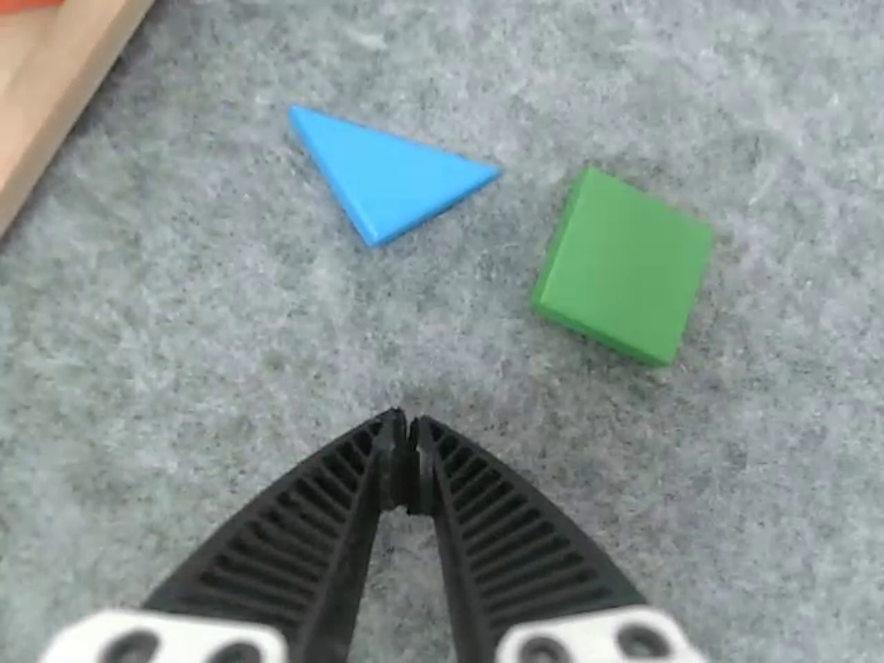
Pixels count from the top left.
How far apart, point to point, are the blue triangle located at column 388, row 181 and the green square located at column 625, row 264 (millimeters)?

57 mm

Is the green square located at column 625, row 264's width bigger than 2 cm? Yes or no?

yes

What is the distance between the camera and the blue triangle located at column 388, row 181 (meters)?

0.136 m

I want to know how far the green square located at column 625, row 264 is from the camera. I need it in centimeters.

14.3 cm

